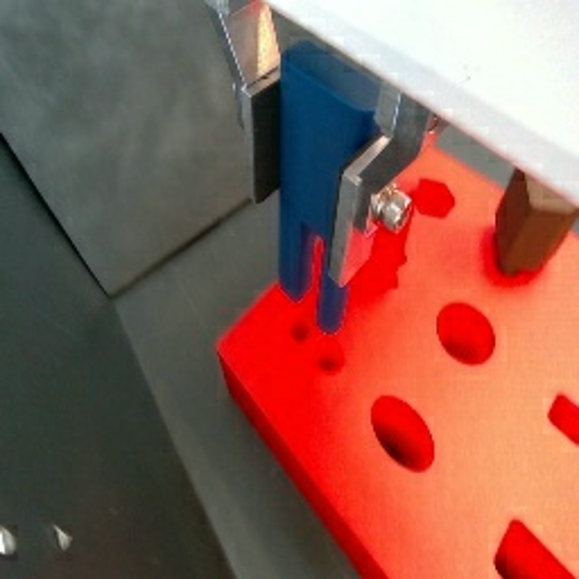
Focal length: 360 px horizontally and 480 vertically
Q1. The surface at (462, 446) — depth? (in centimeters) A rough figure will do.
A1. Approximately 19 cm.

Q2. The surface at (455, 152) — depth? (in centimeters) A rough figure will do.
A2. Approximately 38 cm.

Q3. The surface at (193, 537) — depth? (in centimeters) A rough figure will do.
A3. Approximately 20 cm.

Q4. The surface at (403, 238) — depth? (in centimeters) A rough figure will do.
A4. Approximately 23 cm.

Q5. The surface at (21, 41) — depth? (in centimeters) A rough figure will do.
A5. Approximately 27 cm.

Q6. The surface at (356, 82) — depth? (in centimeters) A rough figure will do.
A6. Approximately 12 cm.

